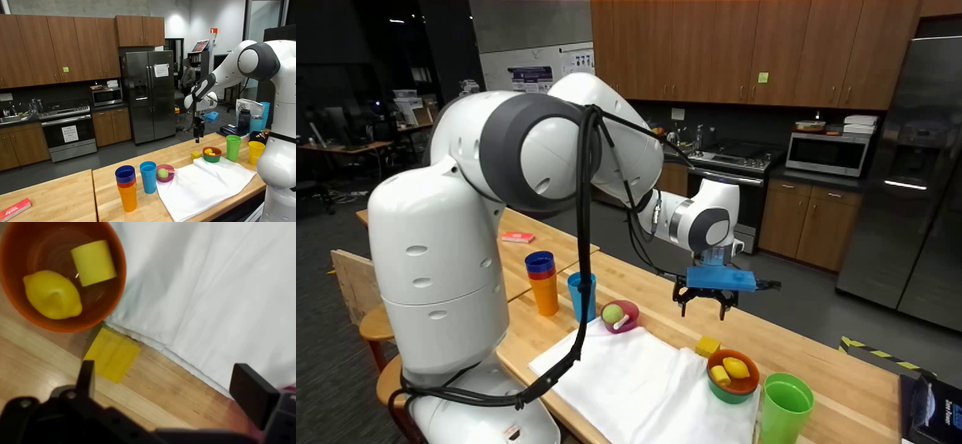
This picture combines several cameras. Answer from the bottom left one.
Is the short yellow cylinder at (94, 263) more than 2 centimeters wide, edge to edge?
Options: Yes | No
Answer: Yes
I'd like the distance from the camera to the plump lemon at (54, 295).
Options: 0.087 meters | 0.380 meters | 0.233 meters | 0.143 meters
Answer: 0.233 meters
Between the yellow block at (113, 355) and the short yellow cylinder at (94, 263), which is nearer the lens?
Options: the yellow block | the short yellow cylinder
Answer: the short yellow cylinder
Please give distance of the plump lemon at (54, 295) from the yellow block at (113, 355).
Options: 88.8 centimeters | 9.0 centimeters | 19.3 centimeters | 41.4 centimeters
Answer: 9.0 centimeters
